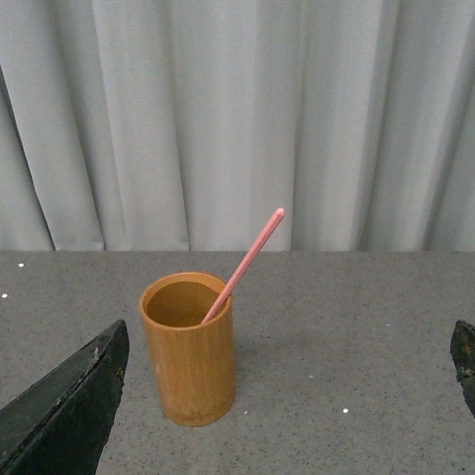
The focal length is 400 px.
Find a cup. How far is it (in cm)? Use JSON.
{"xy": [191, 351], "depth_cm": 32.8}
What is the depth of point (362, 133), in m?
0.562
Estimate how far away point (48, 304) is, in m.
0.535
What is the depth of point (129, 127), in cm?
53.3
